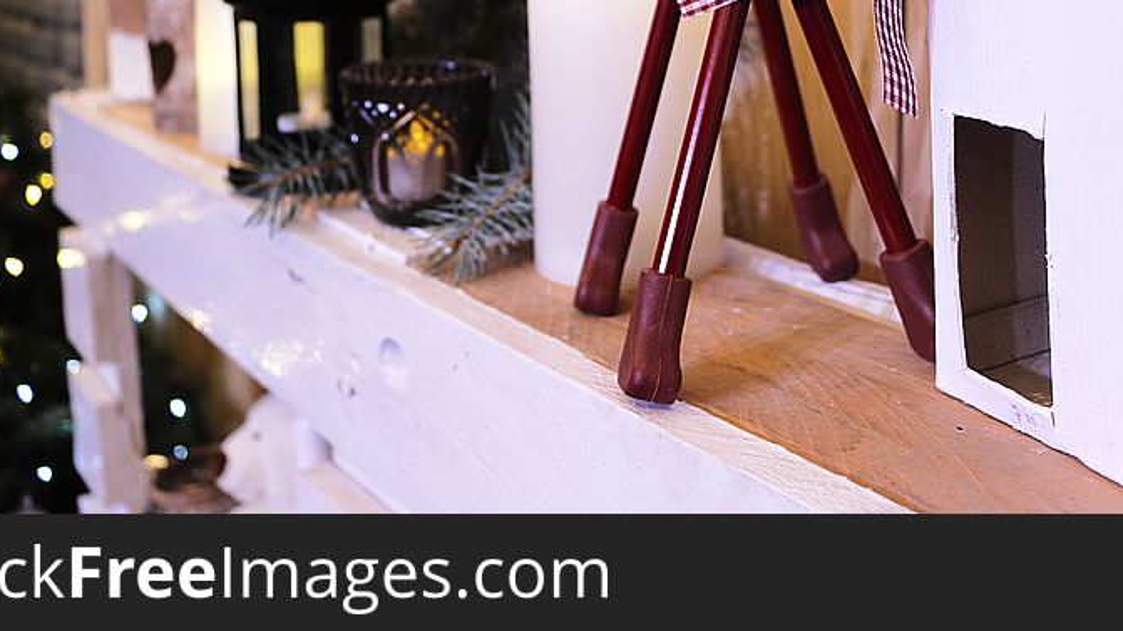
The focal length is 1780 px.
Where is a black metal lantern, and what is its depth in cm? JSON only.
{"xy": [303, 19], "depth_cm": 93.5}
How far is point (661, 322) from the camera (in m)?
0.667
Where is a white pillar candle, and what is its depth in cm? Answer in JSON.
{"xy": [599, 94], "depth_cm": 77.4}
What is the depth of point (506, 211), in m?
0.826
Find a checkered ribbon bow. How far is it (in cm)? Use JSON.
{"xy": [886, 7], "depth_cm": 65.0}
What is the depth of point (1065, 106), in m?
0.604
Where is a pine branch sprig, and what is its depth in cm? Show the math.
Position in the image: (484, 211)
Endpoints: (439, 271), (529, 101)
Span in pixels = sqrt((529 - 439)^2 + (271 - 101)^2) = 192 px
True span: about 8.9 cm
Distance = focal length * true span / span in pixels = 1780 * 8.9 / 192 = 82.5 cm
